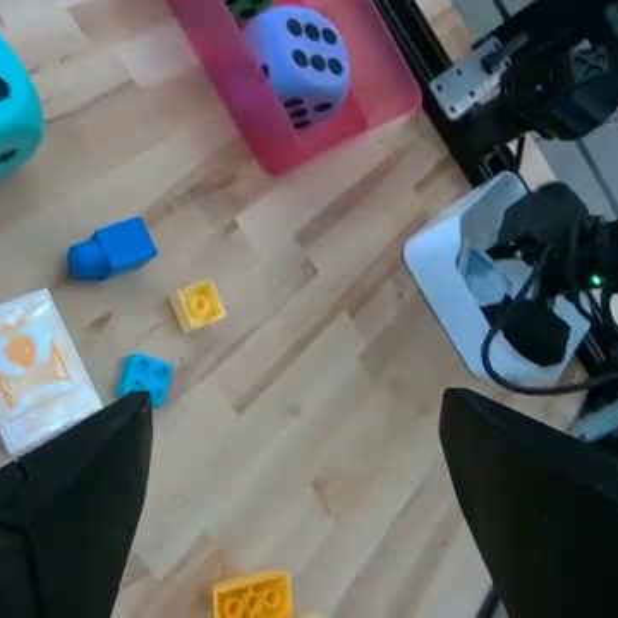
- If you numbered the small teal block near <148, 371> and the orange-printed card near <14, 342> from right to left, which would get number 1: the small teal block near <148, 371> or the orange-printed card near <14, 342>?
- The small teal block
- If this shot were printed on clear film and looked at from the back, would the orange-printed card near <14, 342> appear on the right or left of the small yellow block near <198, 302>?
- Right
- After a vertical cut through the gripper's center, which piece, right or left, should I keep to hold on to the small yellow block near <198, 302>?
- Left
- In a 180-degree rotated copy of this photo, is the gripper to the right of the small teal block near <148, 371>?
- No
